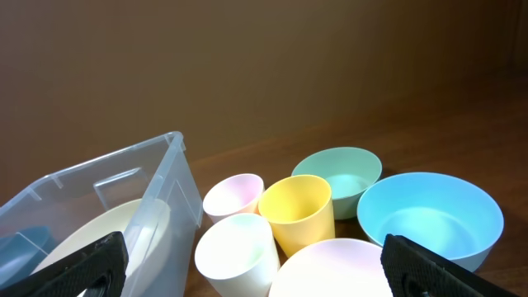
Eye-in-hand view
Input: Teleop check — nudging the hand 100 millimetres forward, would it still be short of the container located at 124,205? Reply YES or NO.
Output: YES
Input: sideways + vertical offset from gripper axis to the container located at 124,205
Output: Left 21.9 centimetres, down 18.8 centimetres
